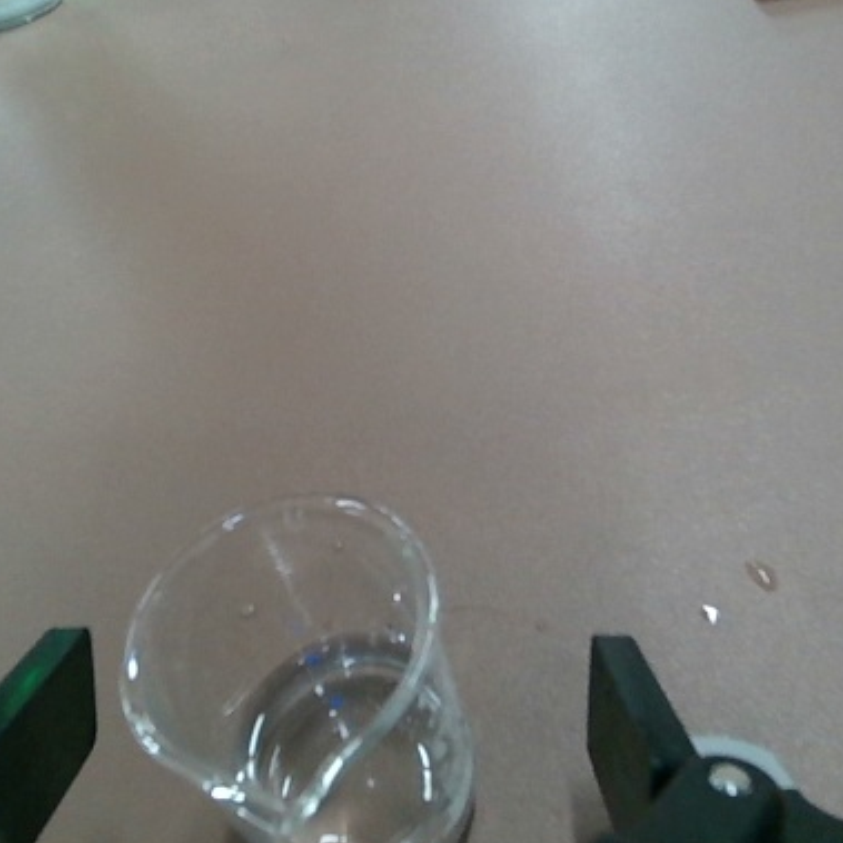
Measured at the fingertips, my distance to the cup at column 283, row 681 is 0.03 m.
